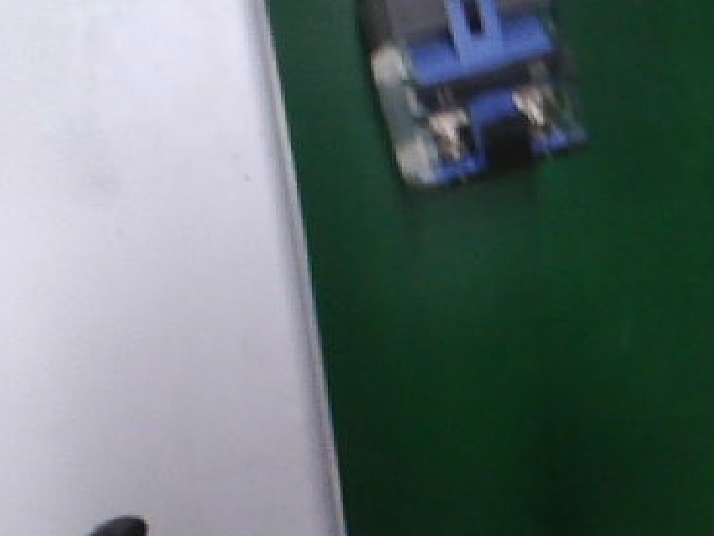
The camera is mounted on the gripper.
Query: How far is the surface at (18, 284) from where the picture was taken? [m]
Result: 0.262m
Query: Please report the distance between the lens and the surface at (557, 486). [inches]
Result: 8.2in
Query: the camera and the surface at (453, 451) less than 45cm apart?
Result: yes
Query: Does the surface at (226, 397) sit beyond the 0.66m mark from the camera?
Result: no
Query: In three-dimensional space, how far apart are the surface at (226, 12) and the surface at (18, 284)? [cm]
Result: 9.0cm
